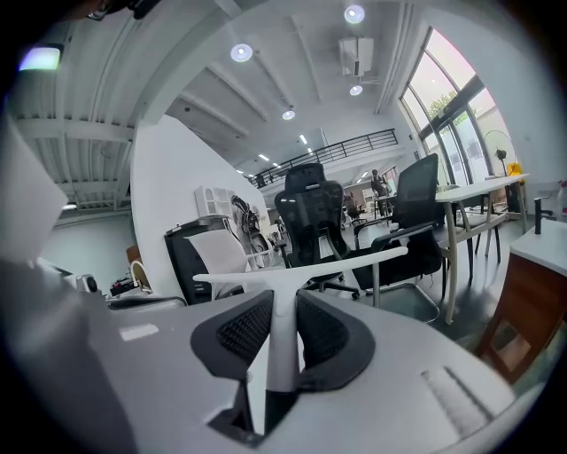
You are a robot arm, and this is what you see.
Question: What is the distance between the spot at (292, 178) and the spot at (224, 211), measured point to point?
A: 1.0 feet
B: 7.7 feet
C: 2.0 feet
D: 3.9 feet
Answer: B

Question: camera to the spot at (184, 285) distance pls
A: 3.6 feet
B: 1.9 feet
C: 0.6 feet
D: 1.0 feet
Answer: A

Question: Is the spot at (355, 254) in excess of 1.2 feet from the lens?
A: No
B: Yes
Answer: B

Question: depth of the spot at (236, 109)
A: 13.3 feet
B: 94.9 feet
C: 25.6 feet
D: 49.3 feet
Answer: A

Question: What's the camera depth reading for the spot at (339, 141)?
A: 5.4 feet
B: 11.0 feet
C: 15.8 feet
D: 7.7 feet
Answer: C

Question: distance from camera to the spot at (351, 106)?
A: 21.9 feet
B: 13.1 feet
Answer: B

